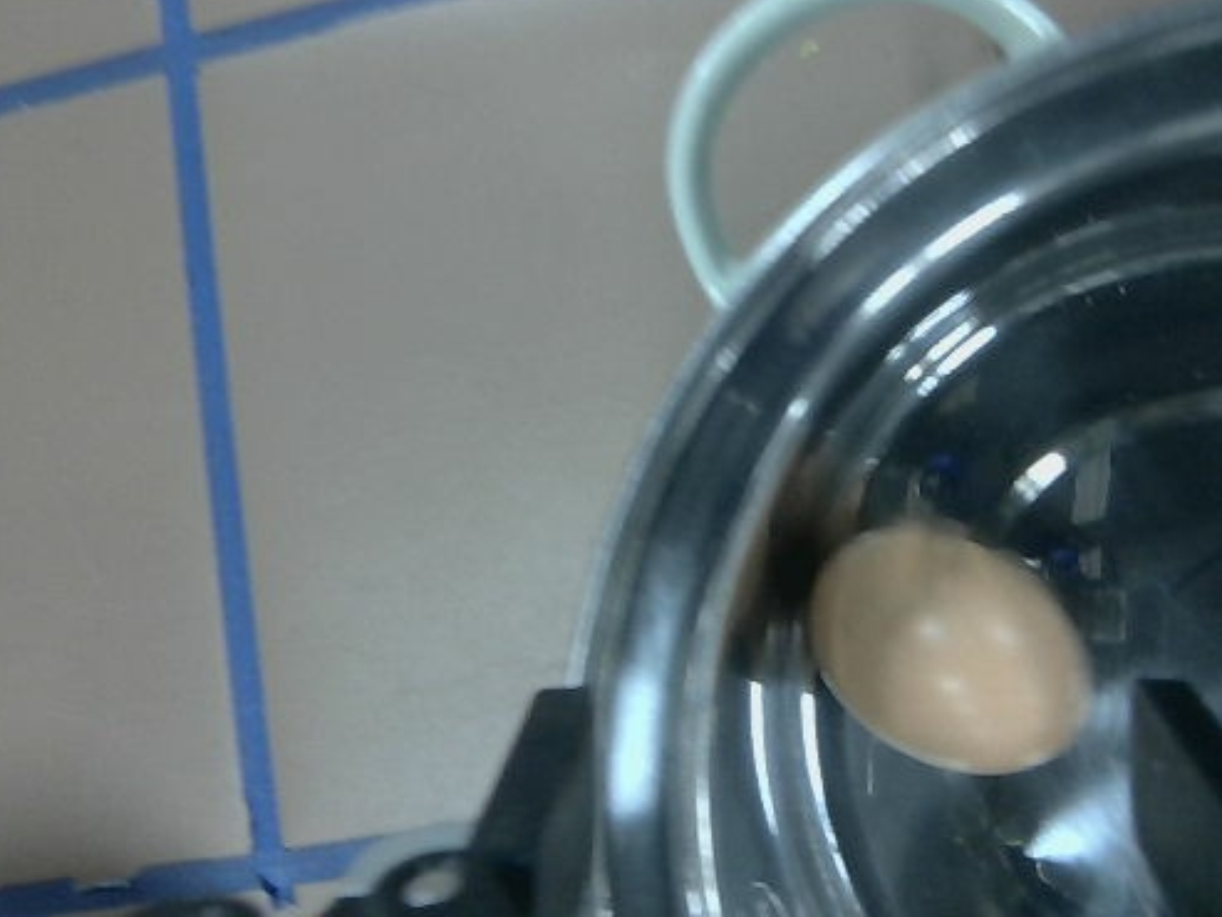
Depth to the egg @ (945, 645), please. about 22.5 cm
Please work out how wide the egg @ (945, 645) is. about 4.4 cm
